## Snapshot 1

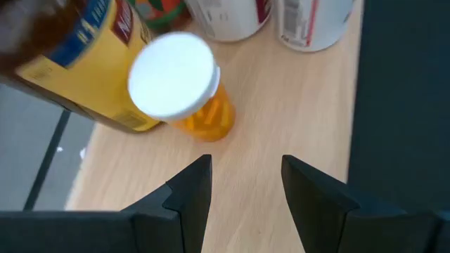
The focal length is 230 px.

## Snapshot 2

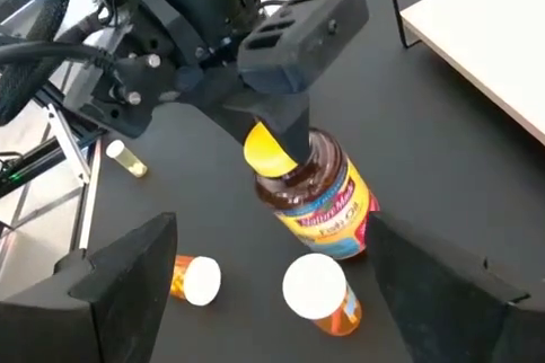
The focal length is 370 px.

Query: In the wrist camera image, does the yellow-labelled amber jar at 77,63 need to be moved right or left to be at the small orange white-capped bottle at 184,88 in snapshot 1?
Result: right
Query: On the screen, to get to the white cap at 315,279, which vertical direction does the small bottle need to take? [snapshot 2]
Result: down
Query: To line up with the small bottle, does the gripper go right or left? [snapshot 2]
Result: right
